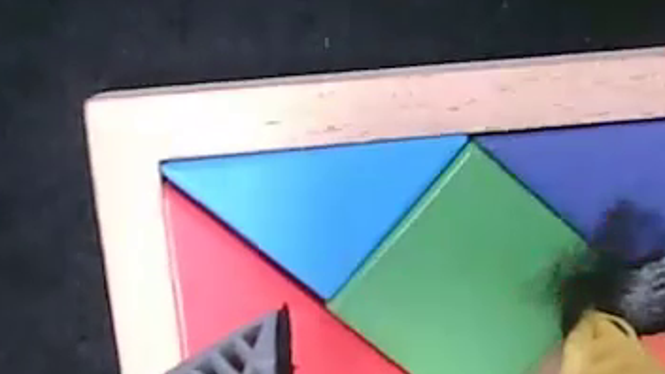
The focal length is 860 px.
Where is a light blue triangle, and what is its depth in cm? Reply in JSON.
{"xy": [314, 204], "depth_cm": 13.1}
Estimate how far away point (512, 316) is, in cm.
13.7
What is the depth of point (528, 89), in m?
0.130
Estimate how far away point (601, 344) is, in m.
0.117
